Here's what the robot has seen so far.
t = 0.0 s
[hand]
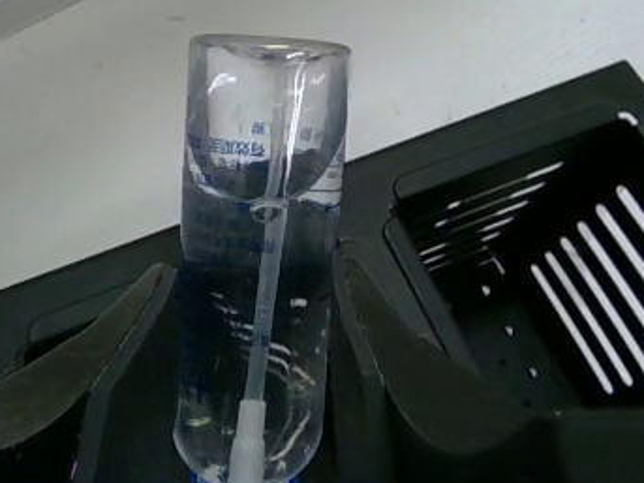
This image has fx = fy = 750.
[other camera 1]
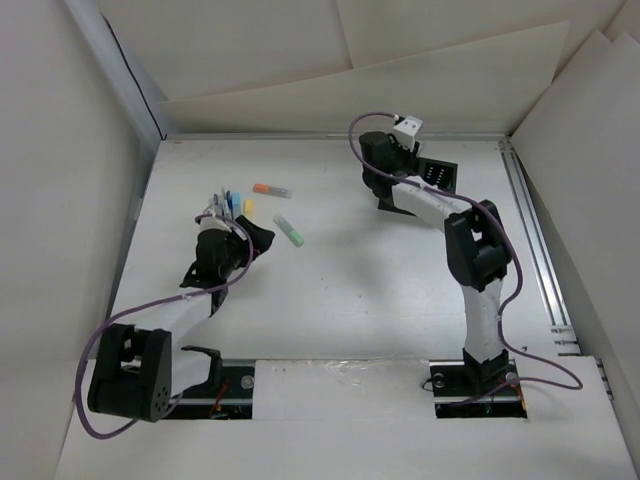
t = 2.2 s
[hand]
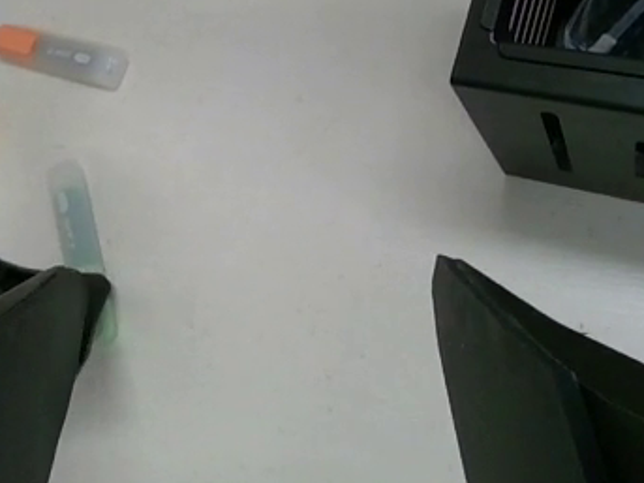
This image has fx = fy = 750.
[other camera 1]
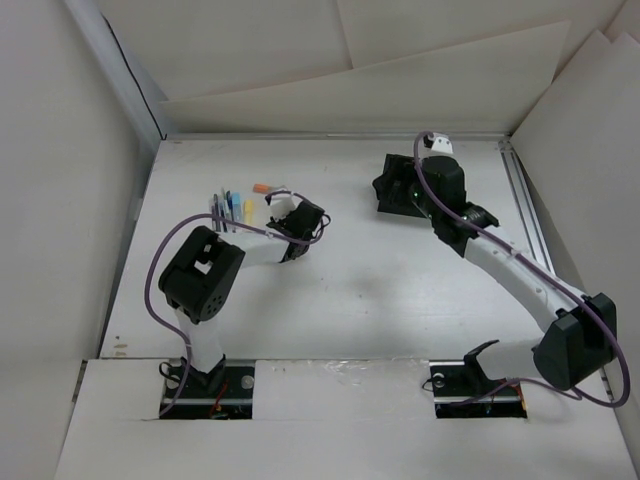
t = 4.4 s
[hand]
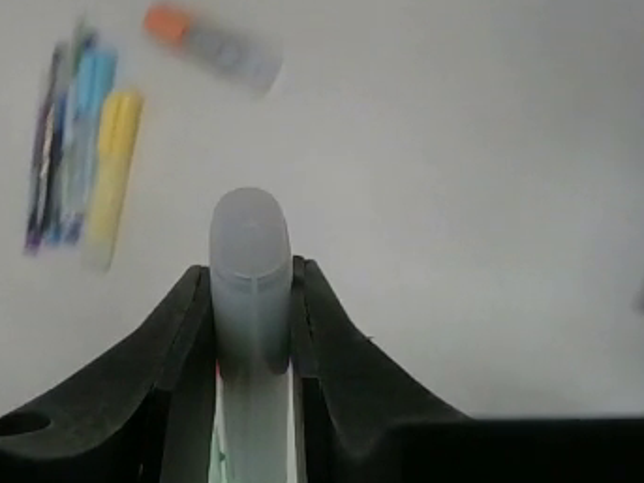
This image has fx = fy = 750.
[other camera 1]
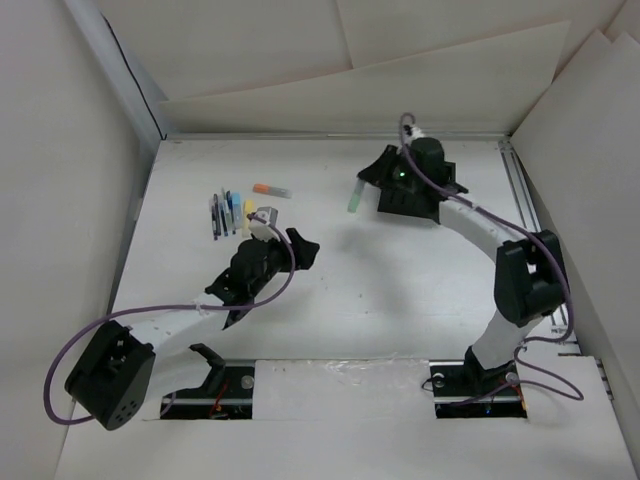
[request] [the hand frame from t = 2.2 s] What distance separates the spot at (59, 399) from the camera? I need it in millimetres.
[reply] 133
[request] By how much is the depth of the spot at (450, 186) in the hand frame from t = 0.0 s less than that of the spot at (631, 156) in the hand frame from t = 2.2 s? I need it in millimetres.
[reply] 88
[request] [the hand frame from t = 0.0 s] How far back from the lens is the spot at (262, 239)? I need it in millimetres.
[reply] 124
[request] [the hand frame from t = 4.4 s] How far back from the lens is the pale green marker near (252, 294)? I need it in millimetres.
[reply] 122
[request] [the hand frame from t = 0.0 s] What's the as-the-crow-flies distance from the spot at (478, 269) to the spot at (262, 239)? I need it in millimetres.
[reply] 181
